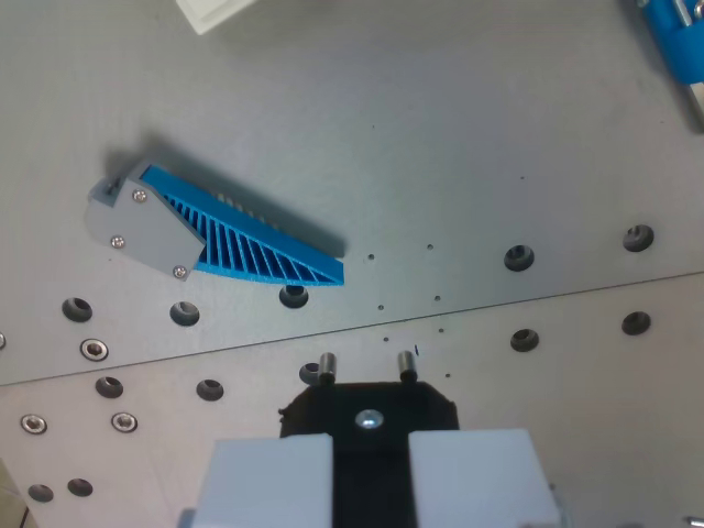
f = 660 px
Operator: How far does the tape measure near <429, 319> sit from the point at <15, 362>, in cm? Leave out the unit. Don't guess: give "n/a" if it isn't shown.
Robot: n/a
Operator: Point to the grey screwed end cap, then give the depth in cm. Don't guess: give "n/a" if it isn't shown.
Robot: <150, 231>, 35.3 centimetres
Operator: Find the depth of the grey metal plate near <462, 143>. (in cm) Leave out the unit. Don't guess: give "n/a" if it isn't shown.
Robot: 37.6
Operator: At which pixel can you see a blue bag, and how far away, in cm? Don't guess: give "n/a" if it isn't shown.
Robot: n/a
Operator: How far off is the point at <59, 265> from the point at <289, 259>, in cm? Leave out the unit.
Robot: 14.6
Operator: distance camera the point at <537, 122>
(in cm) Leave out the unit.
Robot: 37.2
